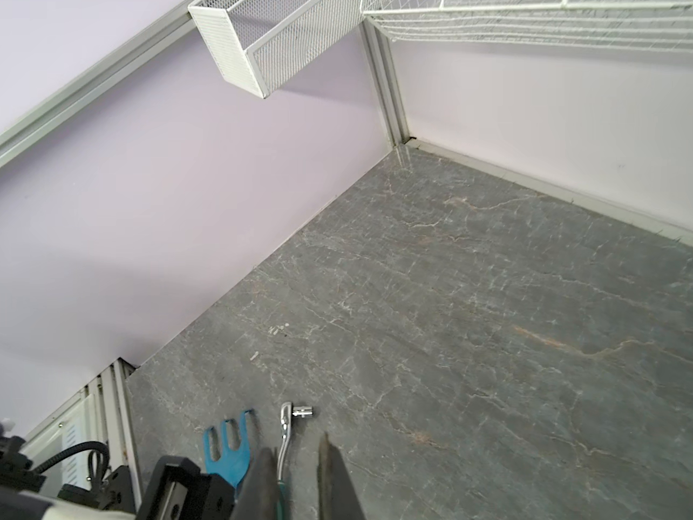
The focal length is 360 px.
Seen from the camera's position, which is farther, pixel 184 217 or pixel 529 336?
pixel 184 217

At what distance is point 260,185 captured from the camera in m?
0.670

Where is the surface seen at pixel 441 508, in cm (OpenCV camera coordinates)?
(9.1, 23.1, 37.7)

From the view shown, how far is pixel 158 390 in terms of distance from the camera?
58.1 cm

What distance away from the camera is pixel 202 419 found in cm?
52.1

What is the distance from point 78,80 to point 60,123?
0.191 ft

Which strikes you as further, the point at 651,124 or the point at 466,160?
the point at 466,160

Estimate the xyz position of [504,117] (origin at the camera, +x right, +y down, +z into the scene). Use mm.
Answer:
(237, -205, 601)

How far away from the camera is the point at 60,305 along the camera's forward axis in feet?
1.791

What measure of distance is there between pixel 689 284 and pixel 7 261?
86.7 cm

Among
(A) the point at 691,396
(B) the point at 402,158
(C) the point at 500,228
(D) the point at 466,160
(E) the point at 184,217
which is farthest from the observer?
(B) the point at 402,158

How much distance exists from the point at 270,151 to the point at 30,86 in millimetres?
359

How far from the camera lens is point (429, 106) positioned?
71.5 cm

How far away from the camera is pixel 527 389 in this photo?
423mm

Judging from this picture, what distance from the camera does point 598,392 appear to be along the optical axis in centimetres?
40.3

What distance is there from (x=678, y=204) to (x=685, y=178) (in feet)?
0.121

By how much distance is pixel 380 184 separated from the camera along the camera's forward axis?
0.722m
